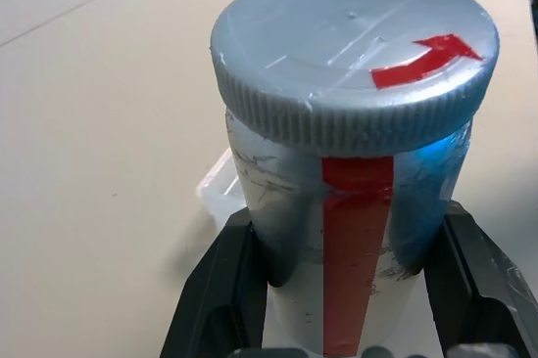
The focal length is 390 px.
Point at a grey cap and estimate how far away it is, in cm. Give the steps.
Position in the image: (340, 62)
Edges: (214, 62), (495, 62)
Apparent size = 495 - 214 = 281 px
Actual size: about 4.8 cm
Distance from the camera = focal length * actual size / apparent size = 390 * 4.8 / 281 = 6.7 cm
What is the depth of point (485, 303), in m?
0.077
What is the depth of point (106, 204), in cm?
27.3
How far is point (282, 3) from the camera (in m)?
0.077
